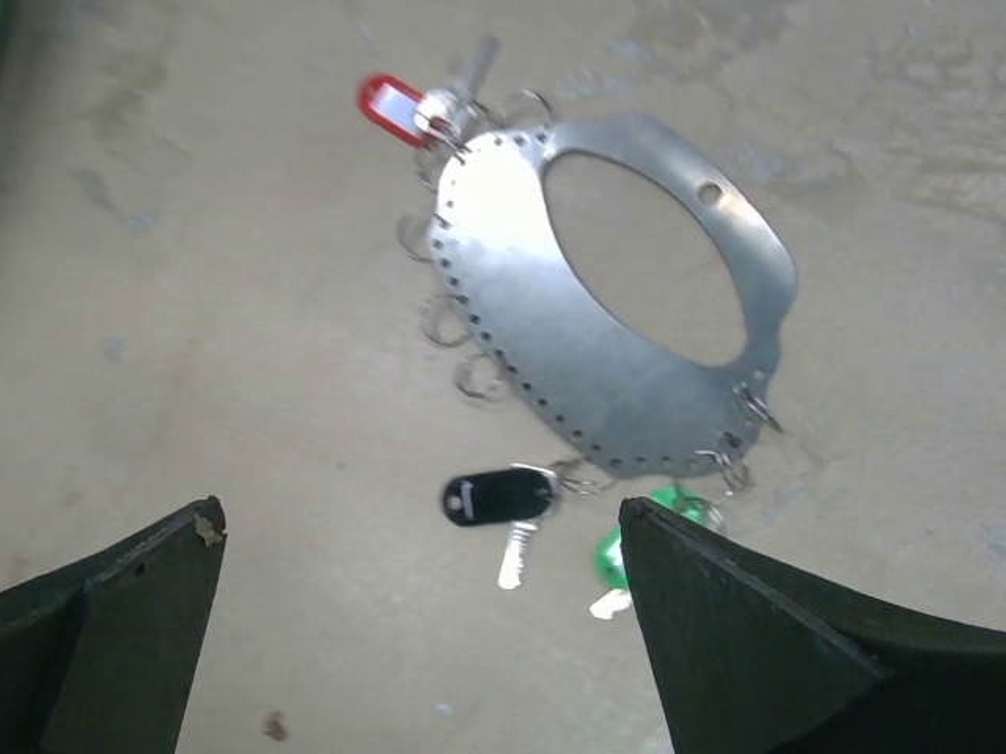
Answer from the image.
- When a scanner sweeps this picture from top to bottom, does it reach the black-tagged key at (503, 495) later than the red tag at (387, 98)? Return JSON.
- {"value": "yes"}
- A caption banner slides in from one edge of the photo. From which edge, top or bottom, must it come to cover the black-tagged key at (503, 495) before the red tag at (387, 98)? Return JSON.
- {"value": "bottom"}
